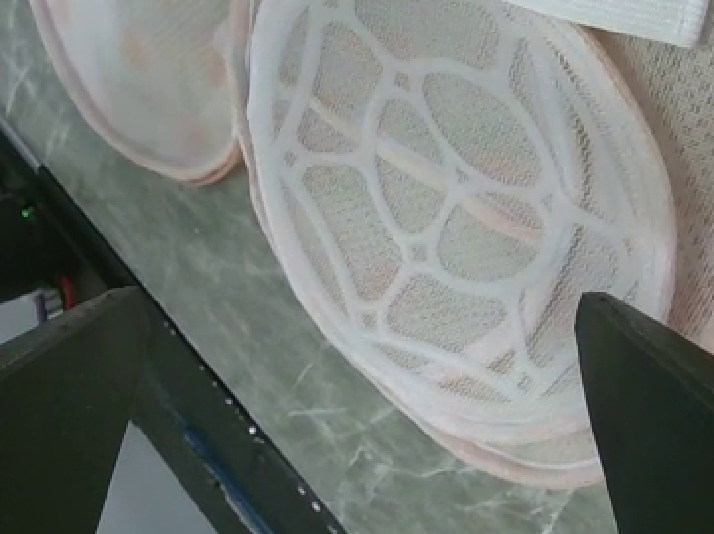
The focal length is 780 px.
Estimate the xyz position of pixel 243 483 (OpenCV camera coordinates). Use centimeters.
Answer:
(-6.3, 12.0, 44.3)

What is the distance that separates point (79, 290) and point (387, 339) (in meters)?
0.30

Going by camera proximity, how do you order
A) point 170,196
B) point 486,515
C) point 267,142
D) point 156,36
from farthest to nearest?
1. point 170,196
2. point 156,36
3. point 486,515
4. point 267,142

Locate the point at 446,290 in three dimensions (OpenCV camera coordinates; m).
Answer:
(0.029, 0.007, 0.253)

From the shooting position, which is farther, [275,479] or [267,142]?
[275,479]

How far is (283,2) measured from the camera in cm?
22.3

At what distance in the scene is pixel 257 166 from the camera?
274 mm

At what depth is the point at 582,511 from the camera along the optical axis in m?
0.25

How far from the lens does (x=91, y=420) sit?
12.8 centimetres

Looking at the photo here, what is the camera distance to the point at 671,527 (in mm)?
102

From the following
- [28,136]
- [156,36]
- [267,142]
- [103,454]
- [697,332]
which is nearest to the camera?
[103,454]

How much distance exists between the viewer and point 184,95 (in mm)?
335

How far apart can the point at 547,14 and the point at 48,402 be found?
0.407 feet

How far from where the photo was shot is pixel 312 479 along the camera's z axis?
1.261 feet

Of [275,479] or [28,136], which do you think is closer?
[275,479]

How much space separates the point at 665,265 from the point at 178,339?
30.7cm

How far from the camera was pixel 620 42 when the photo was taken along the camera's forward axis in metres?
0.17

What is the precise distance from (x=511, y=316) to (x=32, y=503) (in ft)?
0.52

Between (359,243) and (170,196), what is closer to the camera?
(359,243)

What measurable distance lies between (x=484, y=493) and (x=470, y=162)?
0.421 feet

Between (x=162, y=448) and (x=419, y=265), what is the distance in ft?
1.01

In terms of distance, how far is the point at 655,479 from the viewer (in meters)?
0.11

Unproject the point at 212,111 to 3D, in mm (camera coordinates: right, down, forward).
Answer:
(-61, -66, 324)
